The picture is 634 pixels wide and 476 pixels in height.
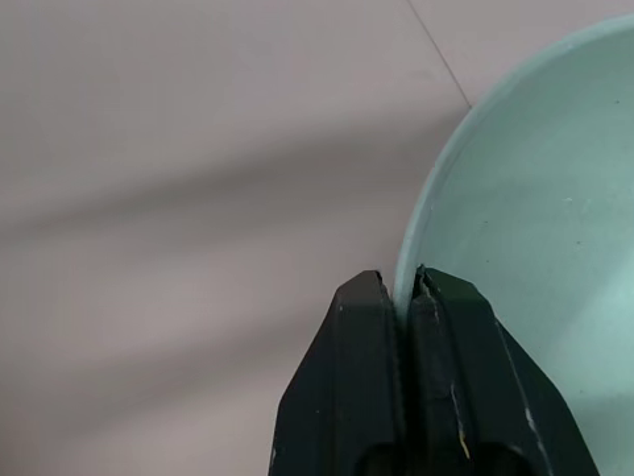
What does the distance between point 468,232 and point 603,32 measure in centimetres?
4.8

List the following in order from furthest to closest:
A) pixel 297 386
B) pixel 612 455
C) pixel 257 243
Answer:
pixel 257 243 → pixel 612 455 → pixel 297 386

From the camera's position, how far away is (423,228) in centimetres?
9.5

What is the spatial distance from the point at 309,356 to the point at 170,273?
0.096m

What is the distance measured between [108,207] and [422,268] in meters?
0.109

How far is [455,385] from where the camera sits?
0.213 ft

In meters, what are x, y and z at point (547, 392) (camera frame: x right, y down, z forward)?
(0.030, 0.020, 0.065)

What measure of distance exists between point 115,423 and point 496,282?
10.3 cm

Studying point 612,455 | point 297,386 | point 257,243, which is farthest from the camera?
point 257,243

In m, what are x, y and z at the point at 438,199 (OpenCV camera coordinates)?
(0.026, -0.008, 0.109)

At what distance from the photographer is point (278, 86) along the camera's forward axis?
0.190 m

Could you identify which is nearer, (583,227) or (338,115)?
(583,227)

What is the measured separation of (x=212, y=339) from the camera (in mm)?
151

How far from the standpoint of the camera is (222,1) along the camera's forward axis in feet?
0.644

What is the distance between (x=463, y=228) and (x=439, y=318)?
0.046 meters

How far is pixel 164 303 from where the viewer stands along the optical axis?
15.3cm

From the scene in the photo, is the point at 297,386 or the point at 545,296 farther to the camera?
the point at 545,296

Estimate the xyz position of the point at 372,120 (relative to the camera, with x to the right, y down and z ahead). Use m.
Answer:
(0.021, -0.044, 0.195)

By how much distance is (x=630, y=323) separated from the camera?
12.6 centimetres

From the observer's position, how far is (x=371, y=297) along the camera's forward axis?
7.8cm

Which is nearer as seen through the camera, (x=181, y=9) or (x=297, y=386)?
(x=297, y=386)

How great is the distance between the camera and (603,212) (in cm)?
12.4

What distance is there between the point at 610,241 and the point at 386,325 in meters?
0.084
